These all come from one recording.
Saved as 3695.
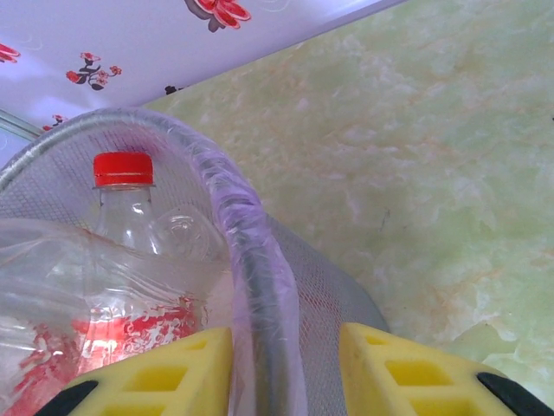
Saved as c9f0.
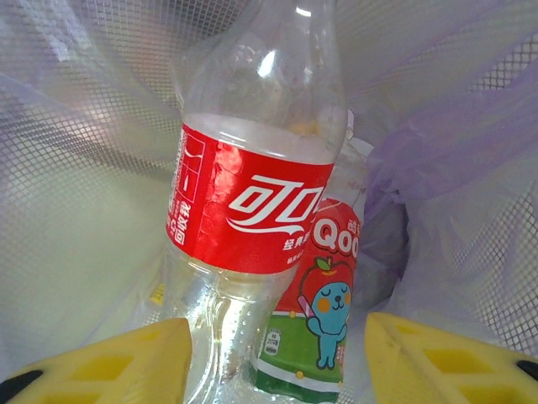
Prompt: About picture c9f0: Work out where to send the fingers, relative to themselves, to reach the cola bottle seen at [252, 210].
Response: Head 0.3in left, 0.9in up and 1.3in forward.

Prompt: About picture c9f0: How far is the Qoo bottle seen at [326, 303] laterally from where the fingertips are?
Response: I'd say 1.2in right.

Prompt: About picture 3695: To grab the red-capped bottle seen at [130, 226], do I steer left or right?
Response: Left for the red-capped bottle seen at [130, 226].

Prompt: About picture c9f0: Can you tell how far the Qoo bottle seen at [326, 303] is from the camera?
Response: Roughly 7.7in from the viewpoint.

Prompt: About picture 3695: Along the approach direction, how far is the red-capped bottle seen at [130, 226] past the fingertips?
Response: 4.0in more.

